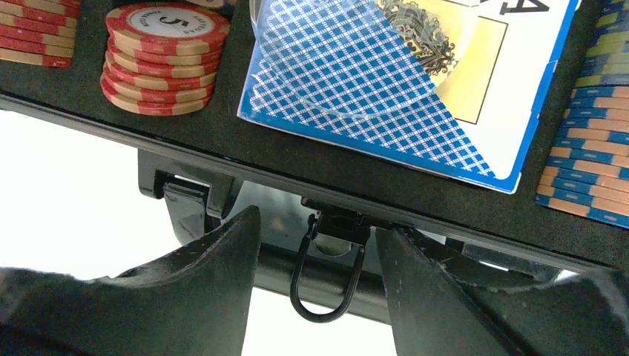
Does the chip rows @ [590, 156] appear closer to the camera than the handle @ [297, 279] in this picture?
yes
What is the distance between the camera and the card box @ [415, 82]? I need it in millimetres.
I'd say 93 millimetres.
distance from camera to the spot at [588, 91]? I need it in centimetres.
I'd estimate 9.9 centimetres.
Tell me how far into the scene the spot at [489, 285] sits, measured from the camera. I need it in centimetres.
It's about 6.1 centimetres away.
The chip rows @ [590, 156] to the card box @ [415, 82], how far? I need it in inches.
That's roughly 2.3 inches.
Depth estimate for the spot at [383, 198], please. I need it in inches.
The depth is 4.2 inches.
